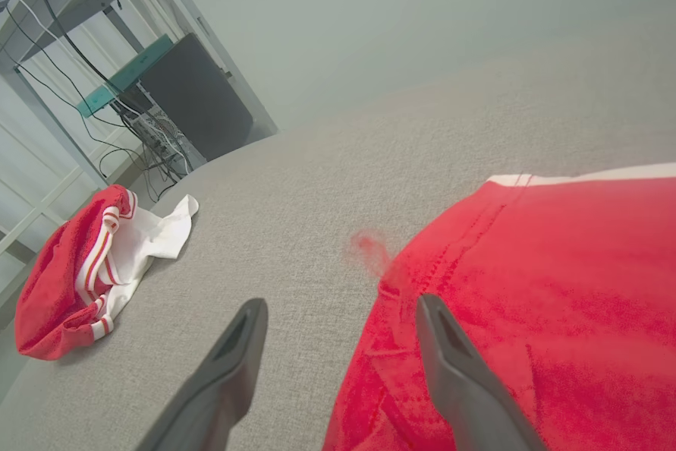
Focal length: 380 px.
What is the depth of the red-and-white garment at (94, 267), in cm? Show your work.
Physical size ≈ 16.9 cm
Endpoints: (20, 352), (145, 210)
Apparent size = √((145 − 20)² + (352 − 210)²) = 189 px
Distance = focal length × physical size ÷ apparent size = 380 × 16.9 ÷ 189 = 34.0 cm
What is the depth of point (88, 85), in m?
2.280
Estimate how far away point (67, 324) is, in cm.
32.3
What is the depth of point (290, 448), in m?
0.174
